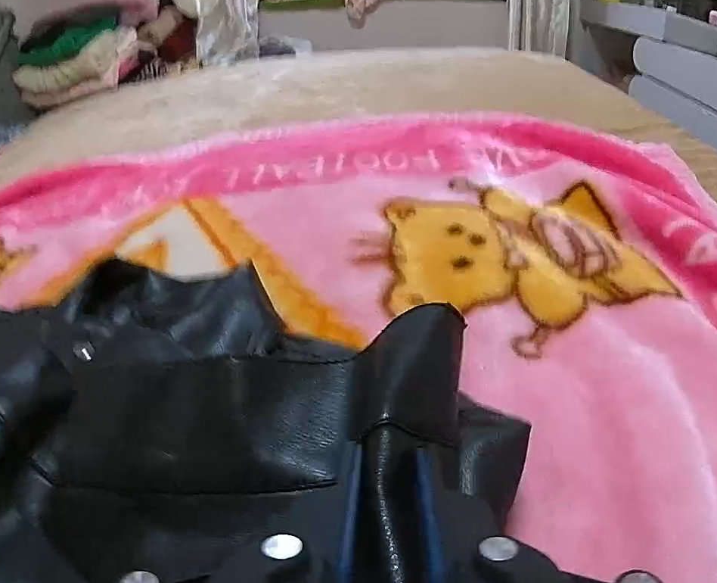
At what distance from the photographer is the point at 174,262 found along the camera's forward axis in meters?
0.368

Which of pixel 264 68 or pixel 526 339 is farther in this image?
pixel 264 68

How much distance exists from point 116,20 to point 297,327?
7.043 feet

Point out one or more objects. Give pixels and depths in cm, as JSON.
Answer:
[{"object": "grey dressing table", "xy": [694, 65], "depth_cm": 126.8}, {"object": "blanket", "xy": [658, 451], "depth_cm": 17.1}]

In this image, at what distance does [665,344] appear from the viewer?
0.732 feet

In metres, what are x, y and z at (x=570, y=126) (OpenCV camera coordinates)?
(0.250, -0.205, 0.495)

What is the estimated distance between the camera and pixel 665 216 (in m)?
0.307

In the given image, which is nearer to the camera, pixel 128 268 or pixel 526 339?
pixel 526 339

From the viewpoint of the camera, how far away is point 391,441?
0.118 metres

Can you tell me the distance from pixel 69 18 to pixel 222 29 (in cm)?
91.6

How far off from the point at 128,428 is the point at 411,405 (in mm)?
111

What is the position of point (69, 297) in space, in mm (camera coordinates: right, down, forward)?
(-209, -2, 288)

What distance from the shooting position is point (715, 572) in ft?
0.385

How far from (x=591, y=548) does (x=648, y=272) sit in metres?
0.210

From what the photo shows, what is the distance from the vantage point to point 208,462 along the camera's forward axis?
0.148 metres

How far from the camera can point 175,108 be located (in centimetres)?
98.6

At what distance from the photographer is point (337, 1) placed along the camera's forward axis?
2287mm

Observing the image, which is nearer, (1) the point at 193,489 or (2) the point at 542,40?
(1) the point at 193,489
